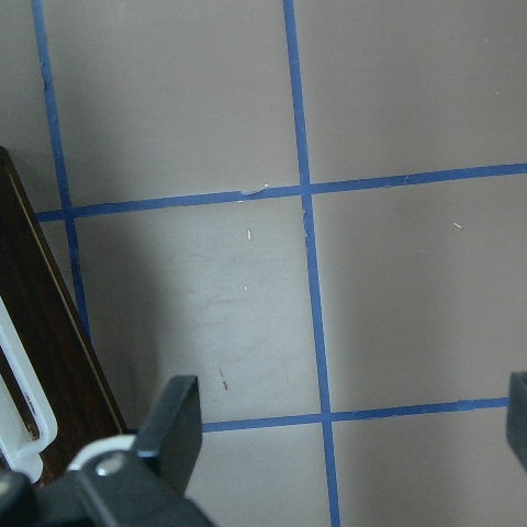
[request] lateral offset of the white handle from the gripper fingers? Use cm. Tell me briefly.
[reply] Roughly 22.3 centimetres to the left for the white handle.
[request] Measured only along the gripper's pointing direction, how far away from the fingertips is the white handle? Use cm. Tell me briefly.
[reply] Looks like 17.1 centimetres.
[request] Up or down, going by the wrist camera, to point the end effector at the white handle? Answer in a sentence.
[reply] Go down.
